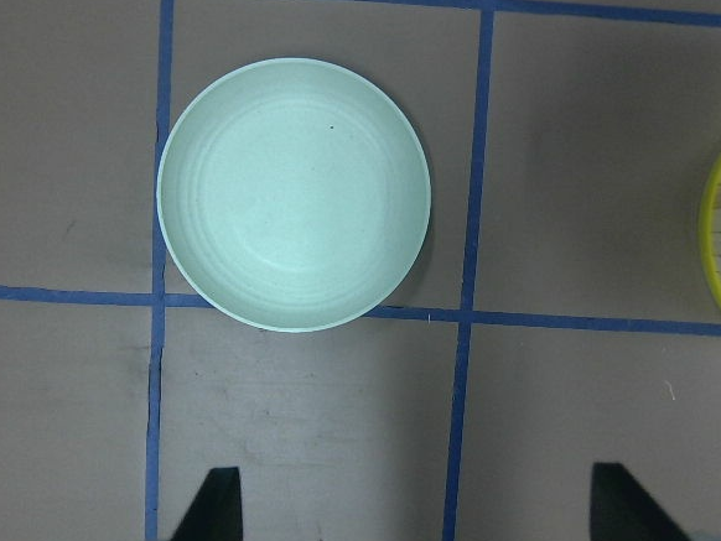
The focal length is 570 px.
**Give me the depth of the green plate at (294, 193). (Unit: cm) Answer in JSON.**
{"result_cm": 44.4}

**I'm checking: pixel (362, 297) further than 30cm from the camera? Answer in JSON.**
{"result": true}

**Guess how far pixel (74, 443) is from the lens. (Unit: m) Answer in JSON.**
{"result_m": 0.464}

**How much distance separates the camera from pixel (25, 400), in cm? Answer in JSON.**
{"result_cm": 46.1}

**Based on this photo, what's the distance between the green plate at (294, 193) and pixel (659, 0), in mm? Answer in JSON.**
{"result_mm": 318}

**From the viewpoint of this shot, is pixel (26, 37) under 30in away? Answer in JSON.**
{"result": true}

